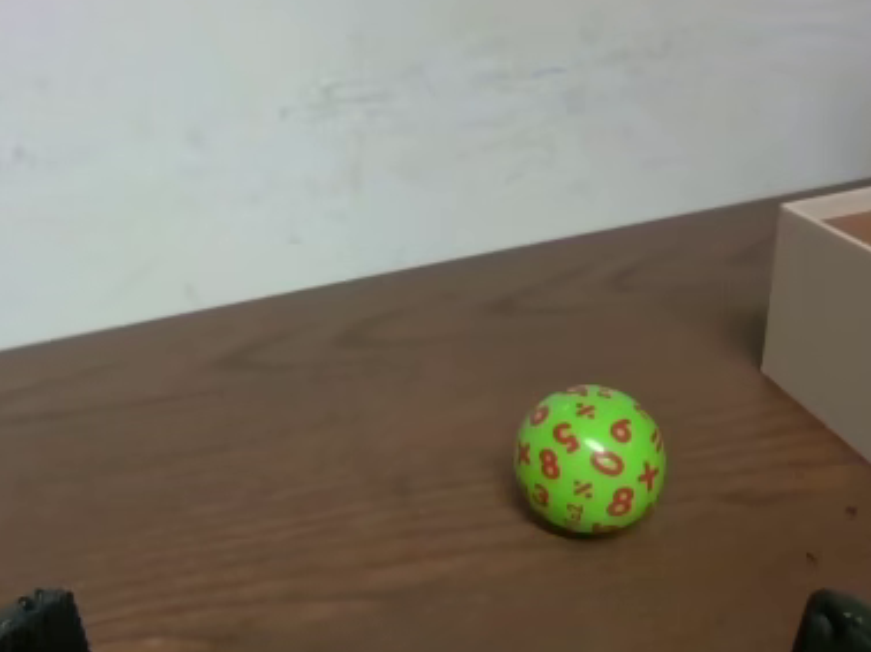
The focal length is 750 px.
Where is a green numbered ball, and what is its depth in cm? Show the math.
Location: (591, 441)
Edge pixels: (514, 459), (664, 459)
Size in pixels = 664 − 514 = 150 px
Physical size ≈ 6.3 cm
Depth = focal length × physical size ÷ size in pixels = 750 × 6.3 ÷ 150 = 31.5 cm
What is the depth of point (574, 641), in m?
0.29
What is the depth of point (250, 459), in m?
0.42
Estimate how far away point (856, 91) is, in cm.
62.8
